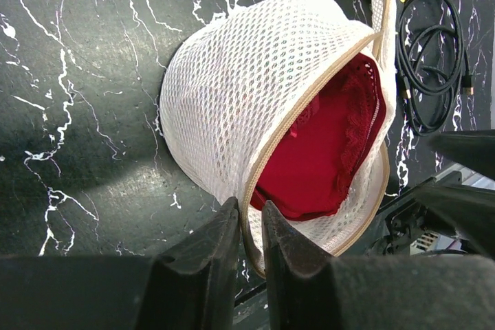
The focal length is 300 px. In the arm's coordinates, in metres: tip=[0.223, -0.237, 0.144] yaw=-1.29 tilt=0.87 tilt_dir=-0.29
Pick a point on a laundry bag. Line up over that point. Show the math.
Laundry bag: pixel (278, 89)
Spot straight below the gripper: (172, 166)
Error right in the image: about 0.013 m
Error up in the image: about 0.055 m
Image right, in the arm's axes = (cos(yaw), sin(yaw)) = (cos(-1.29), sin(-1.29)) = (0.277, -0.961)
Image up, in the arm's axes = (-sin(yaw), cos(yaw)) = (0.961, 0.277)
Move = error right * image right + error up * image up = 0.013 * (0.277, -0.961) + 0.055 * (0.961, 0.277) = (0.056, 0.003) m
New position = tip + move = (0.223, -0.237) + (0.056, 0.003) = (0.279, -0.234) m
Length of the move = sqrt(0.056^2 + 0.003^2) = 0.056 m
Lined up before the move (within 0.02 m)? 0.056 >= 0.02, so no
